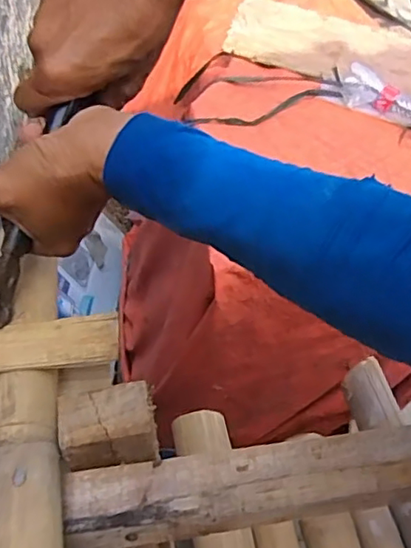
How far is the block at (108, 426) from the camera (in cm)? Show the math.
Opposite edges: (57, 433), (154, 420)
True span ~ 6.4 cm
Span in the image = sqrt((154 - 57)**2 + (433 - 420)**2) = 98 px
Focal length ~ 580 px
Depth = focal length * true span / span in the image = 580 * 6.4 / 98 = 37.9 cm
